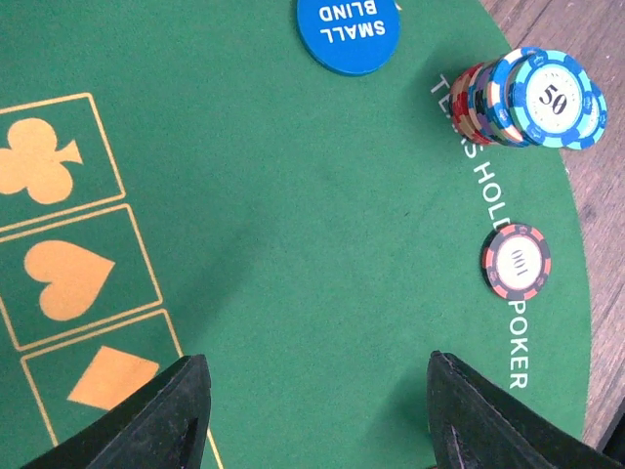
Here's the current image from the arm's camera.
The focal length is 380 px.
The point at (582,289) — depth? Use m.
0.210 m
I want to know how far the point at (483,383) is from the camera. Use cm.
7.4 cm
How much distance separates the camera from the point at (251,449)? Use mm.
167 mm
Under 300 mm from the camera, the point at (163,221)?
yes
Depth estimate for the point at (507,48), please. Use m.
0.195 m
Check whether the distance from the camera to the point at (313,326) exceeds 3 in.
yes
